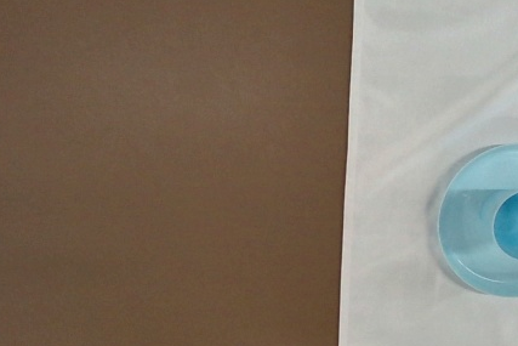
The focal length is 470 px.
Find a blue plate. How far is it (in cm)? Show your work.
Location: (517, 220)
Opposite edges: (517, 145), (517, 295)
Span in the image = 295 - 145 = 150 px
Physical span: about 18.1 cm
Distance = focal length * physical span / span in the image = 470 * 18.1 / 150 = 56.7 cm
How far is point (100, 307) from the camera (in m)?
0.617
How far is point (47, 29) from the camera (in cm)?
55.1
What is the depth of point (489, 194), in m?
0.556
